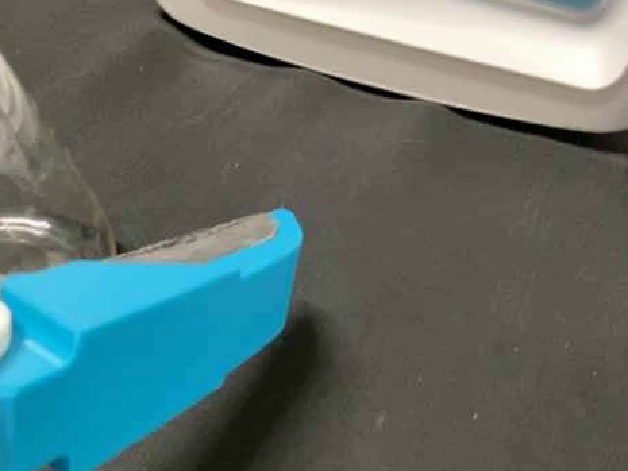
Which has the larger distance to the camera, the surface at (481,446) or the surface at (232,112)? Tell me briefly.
The surface at (232,112) is more distant.

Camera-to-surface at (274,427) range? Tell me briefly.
Roughly 0.177 meters.

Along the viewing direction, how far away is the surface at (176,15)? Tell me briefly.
0.311 meters, roughly.

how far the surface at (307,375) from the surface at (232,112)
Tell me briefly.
That's roughly 0.145 meters.

